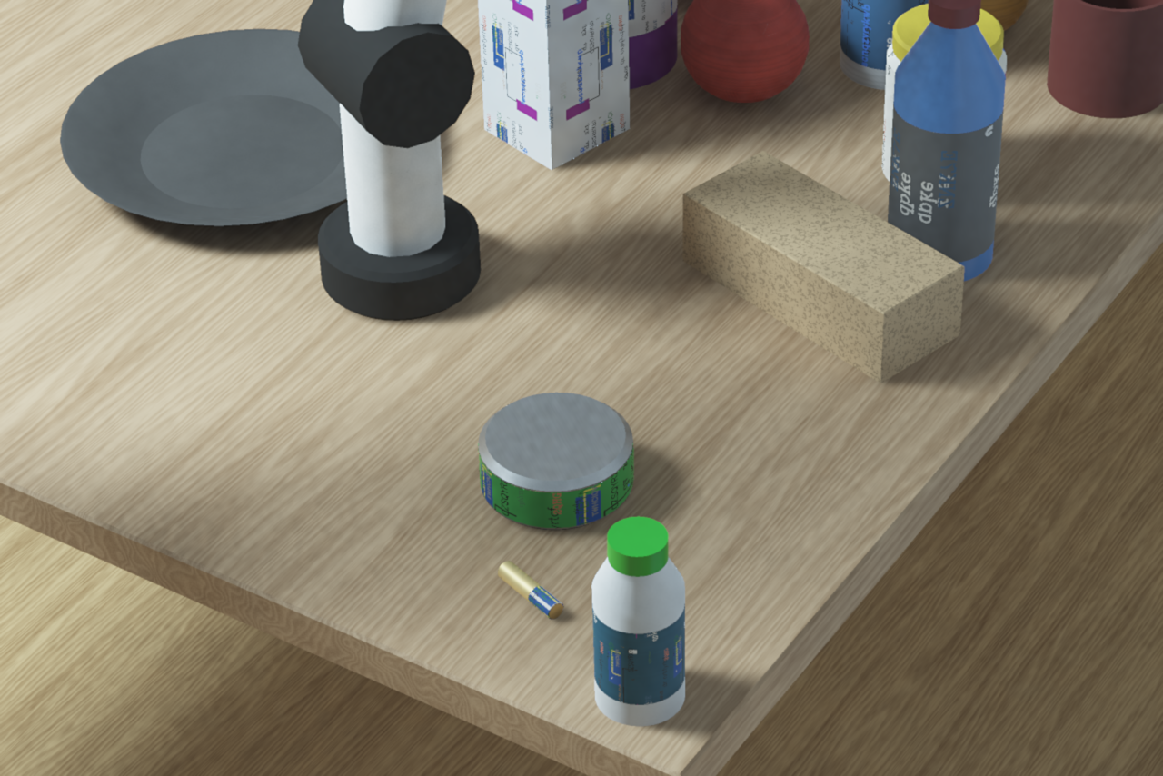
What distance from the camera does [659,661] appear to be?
1541mm

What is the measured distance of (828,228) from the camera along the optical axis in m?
1.817

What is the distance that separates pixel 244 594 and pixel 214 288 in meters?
0.273

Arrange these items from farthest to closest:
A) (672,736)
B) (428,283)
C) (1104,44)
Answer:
1. (1104,44)
2. (428,283)
3. (672,736)

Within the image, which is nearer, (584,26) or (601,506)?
(601,506)

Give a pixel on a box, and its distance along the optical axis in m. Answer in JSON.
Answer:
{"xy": [823, 265], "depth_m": 1.787}

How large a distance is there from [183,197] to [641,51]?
31.5 centimetres

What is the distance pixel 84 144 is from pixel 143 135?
4.6 centimetres

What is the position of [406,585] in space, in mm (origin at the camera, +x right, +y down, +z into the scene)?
(-93, 105, 1654)

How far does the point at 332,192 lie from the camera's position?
192.3 centimetres

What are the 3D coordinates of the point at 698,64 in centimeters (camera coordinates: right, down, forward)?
(7.5, -20.7, 198.6)

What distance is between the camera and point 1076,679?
2.451 metres

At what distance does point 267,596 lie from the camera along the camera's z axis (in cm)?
165.1

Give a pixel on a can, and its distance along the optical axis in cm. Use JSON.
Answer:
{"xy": [556, 461], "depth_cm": 167.8}

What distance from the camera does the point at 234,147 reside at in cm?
198.3

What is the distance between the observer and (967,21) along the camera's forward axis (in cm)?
176.6

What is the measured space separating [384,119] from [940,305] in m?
0.337

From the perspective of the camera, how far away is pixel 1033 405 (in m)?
2.725

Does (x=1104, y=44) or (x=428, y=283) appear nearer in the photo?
(x=428, y=283)
